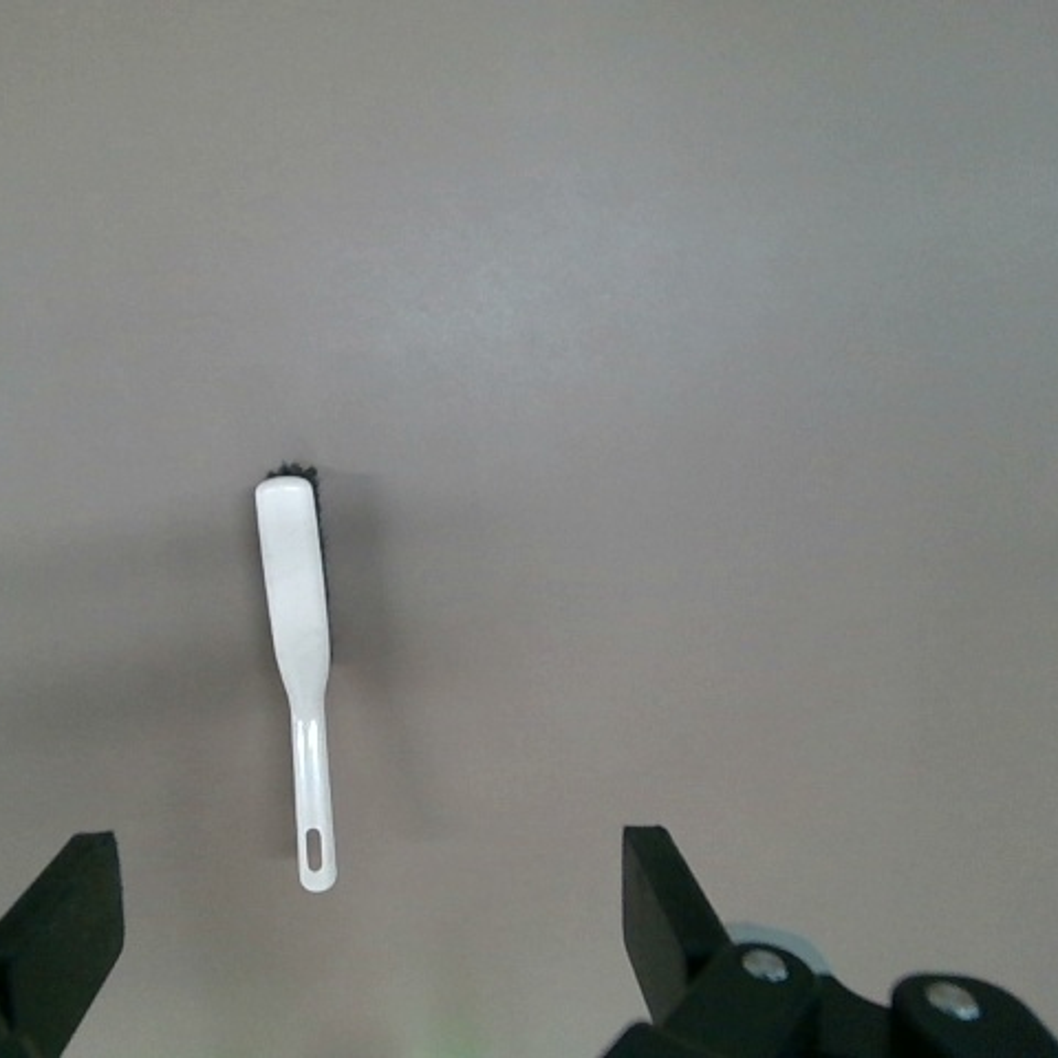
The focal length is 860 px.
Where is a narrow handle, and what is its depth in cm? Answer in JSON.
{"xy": [307, 732], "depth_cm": 59.9}
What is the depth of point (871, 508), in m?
0.619
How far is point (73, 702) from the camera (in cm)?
62.7
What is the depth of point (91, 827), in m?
0.644
